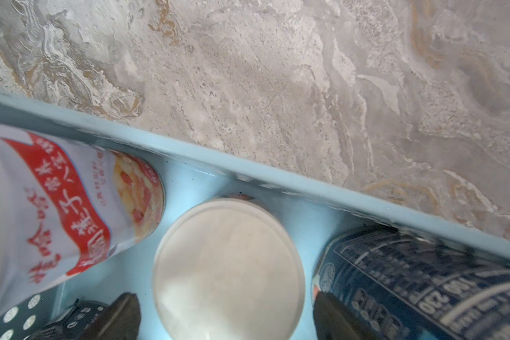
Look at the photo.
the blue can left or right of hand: right
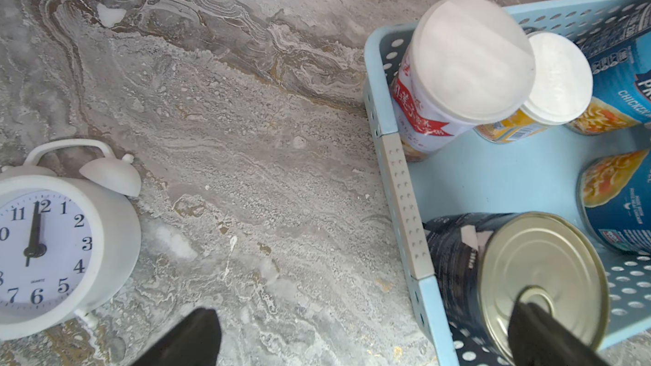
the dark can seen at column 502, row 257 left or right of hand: right
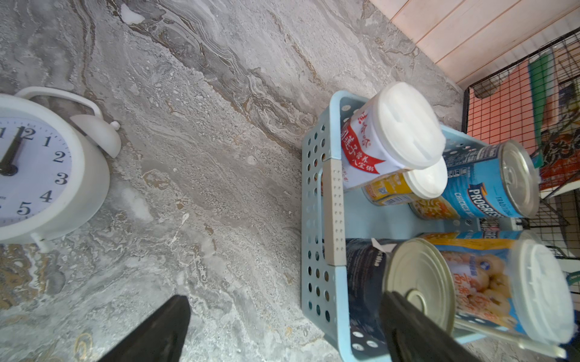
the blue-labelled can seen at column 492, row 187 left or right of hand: right
